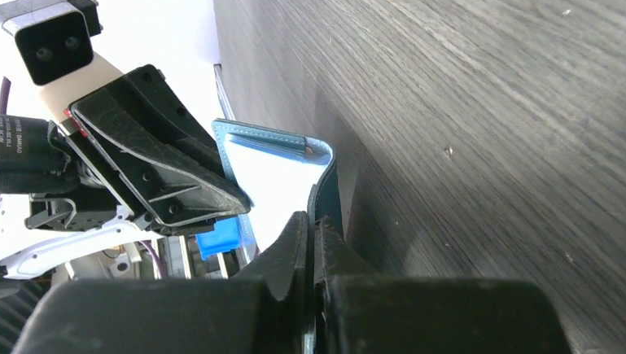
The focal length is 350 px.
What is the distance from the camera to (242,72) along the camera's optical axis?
43.8cm

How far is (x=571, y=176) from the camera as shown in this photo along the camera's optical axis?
7.7cm

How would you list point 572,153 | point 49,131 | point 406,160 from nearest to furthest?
point 572,153
point 406,160
point 49,131

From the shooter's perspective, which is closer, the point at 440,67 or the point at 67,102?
the point at 440,67

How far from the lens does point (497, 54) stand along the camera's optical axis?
87mm

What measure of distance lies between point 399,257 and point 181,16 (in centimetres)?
63.0

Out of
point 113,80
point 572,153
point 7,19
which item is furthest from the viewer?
point 113,80

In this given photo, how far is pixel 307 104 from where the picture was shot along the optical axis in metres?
0.234

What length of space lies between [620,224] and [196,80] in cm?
75.6

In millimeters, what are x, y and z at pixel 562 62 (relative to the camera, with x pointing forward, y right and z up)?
(73, 53, 24)

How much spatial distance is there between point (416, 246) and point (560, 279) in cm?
6.3

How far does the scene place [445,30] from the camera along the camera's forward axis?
10.2 cm

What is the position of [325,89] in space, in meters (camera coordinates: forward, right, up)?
(0.199, 0.007, 0.050)

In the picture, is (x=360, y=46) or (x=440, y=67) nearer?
(x=440, y=67)

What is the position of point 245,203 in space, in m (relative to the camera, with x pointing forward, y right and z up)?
(0.216, -0.041, -0.016)

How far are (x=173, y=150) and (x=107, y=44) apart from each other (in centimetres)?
51.8

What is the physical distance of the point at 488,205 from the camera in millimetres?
102

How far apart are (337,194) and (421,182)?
0.151 feet

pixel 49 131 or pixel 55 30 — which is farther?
pixel 49 131

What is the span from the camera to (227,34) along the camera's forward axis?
0.483 m

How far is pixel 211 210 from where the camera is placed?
23.2 centimetres

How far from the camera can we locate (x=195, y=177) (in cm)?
21.5

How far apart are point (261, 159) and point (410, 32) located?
0.324ft
